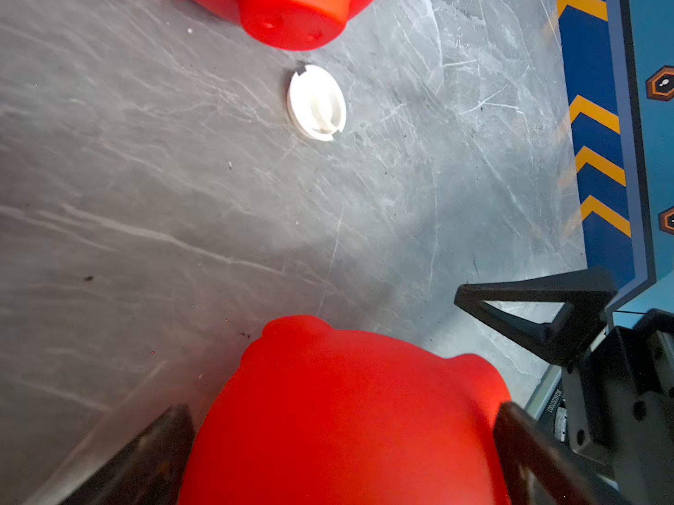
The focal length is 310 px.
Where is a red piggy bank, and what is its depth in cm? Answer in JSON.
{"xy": [344, 433], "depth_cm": 7.6}
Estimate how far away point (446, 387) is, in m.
0.10
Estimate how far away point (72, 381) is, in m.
0.10
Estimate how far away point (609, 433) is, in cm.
15.1
